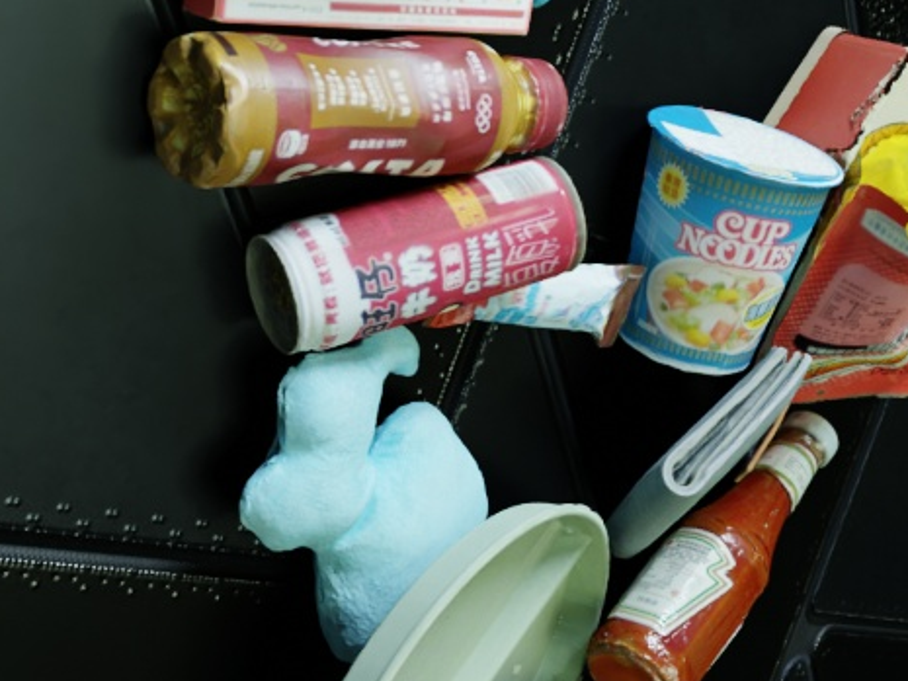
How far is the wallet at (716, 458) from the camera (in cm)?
90.2
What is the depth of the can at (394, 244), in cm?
74.3
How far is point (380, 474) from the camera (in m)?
0.756
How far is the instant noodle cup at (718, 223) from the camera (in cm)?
87.4
